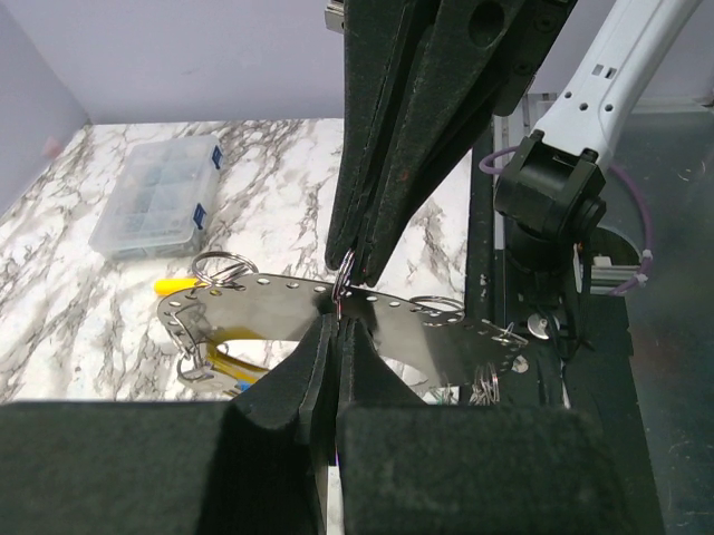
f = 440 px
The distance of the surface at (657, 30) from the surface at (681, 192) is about 25.1 cm.
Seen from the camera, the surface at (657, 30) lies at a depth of 32.6 cm.
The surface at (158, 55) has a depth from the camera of 70.1 cm.
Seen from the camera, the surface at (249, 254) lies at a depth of 55.0 cm.
